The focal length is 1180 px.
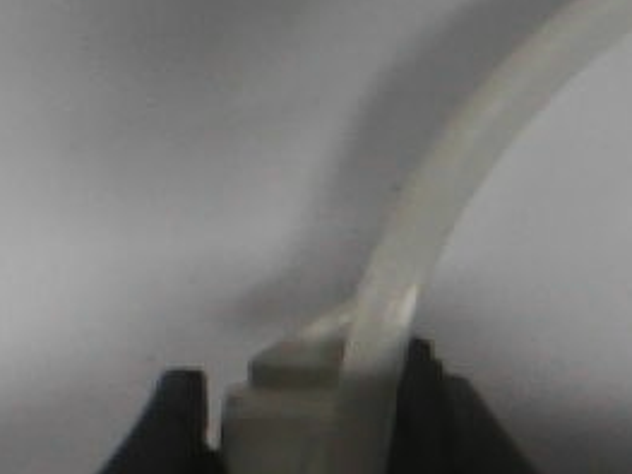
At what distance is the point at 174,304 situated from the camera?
0.477ft

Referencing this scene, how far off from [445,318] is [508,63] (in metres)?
0.036

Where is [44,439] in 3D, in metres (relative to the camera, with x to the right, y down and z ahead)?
(-0.033, 0.025, 0.145)

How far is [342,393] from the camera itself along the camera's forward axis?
128mm

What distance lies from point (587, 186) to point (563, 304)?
15 millimetres

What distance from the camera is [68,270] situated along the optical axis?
0.470 feet

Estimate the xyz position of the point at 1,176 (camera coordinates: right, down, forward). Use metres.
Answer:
(-0.038, -0.007, 0.141)

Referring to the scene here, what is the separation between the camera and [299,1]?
0.469 ft

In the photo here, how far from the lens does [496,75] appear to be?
130 millimetres

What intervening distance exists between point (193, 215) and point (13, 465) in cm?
3.7

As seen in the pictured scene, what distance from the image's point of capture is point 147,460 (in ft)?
0.340

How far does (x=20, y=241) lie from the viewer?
0.142 metres

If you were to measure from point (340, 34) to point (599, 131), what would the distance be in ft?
0.117

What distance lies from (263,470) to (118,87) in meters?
0.049

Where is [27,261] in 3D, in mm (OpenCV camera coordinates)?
(-35, 3, 142)

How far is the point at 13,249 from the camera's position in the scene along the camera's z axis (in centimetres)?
14.2

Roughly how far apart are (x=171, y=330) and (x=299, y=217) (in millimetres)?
21

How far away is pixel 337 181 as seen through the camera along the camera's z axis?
146mm
